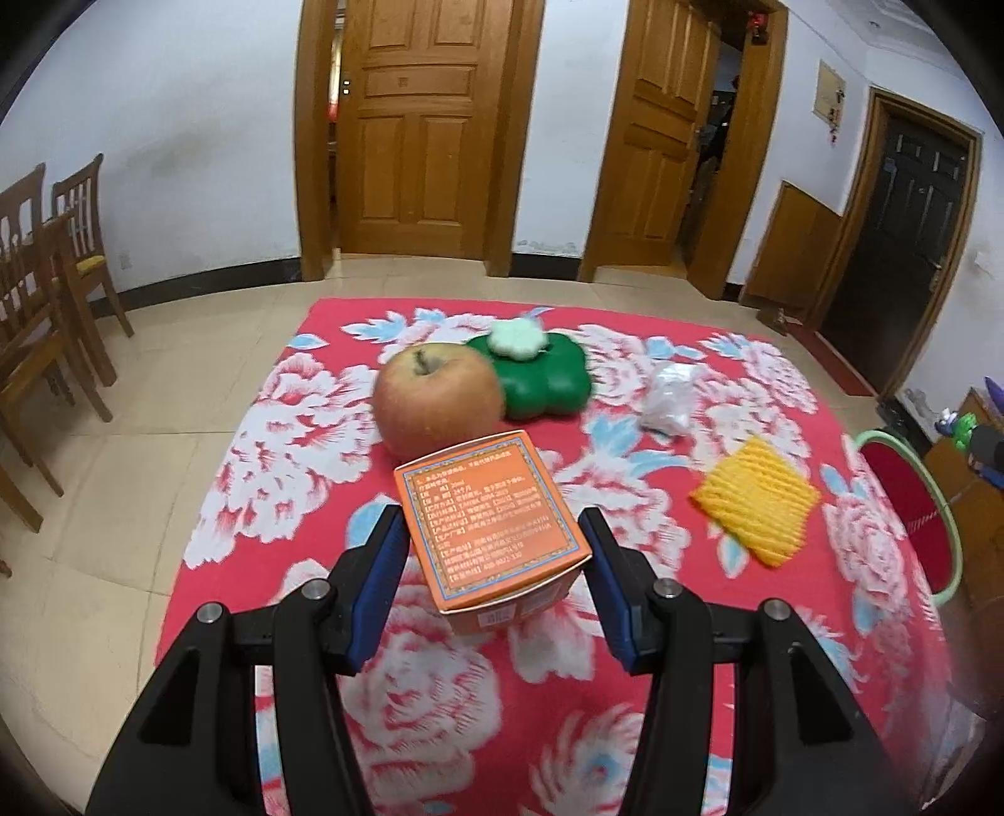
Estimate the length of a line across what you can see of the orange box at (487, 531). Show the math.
Physical span: about 4.3 cm
Edge pixels: (418, 559), (564, 502)
Span in pixels = sqrt((564 - 418)^2 + (559 - 502)^2) = 157 px
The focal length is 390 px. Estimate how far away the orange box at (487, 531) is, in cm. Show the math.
Depth = focal length * physical span / span in pixels = 390 * 4.3 / 157 = 10.7 cm
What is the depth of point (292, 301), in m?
1.453
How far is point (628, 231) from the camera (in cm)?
201.3
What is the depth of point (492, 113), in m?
1.366
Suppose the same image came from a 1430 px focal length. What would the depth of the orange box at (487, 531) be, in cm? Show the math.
Depth = focal length * physical span / span in pixels = 1430 * 4.3 / 157 = 39.2 cm
